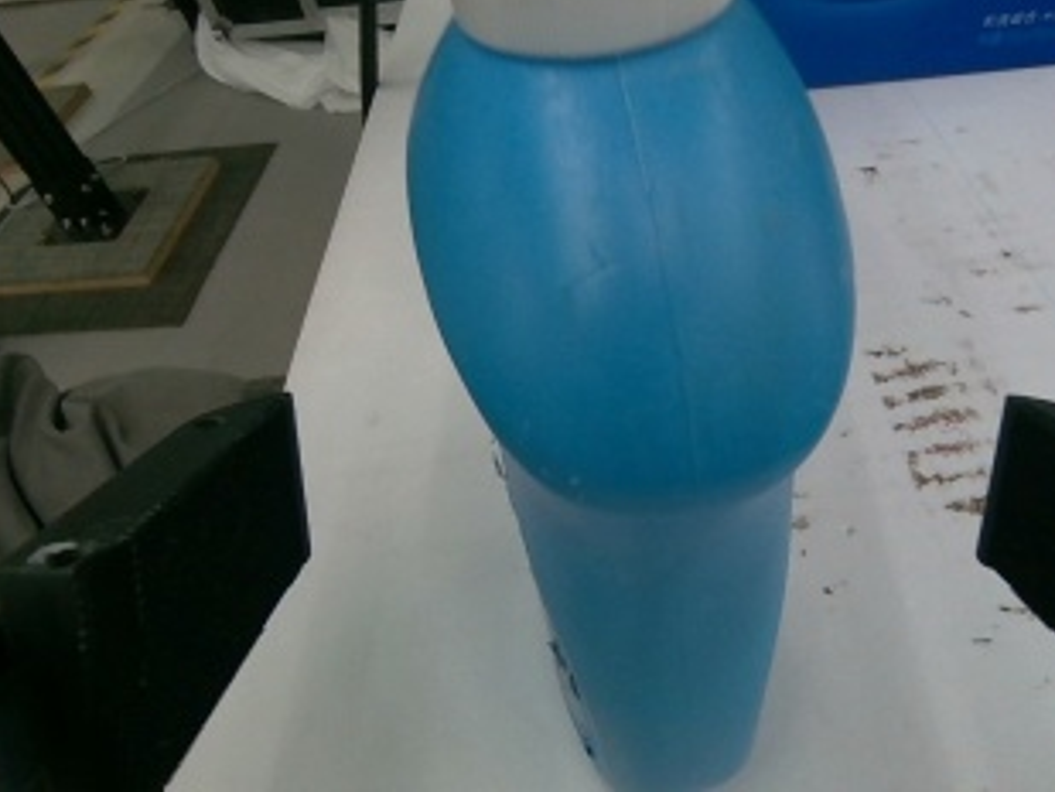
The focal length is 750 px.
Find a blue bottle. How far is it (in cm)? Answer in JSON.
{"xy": [633, 366], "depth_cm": 7.4}
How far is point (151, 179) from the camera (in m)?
1.644
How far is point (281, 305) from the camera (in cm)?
136.3
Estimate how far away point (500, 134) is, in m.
0.077
